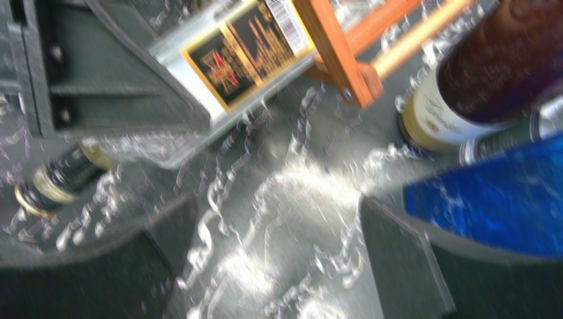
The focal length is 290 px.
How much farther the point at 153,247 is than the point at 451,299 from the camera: 2.6 cm.
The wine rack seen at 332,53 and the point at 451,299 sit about 12.5 cm from each other.
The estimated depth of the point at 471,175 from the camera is 19.5 cm.
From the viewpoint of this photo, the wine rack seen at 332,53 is 15.3 cm away.
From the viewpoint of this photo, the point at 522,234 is 14.9 cm away.
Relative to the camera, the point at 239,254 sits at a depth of 31.2 cm.
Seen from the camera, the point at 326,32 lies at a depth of 14.4 cm.
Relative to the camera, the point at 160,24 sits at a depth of 37.4 cm.
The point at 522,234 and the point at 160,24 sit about 42.3 cm from each other.
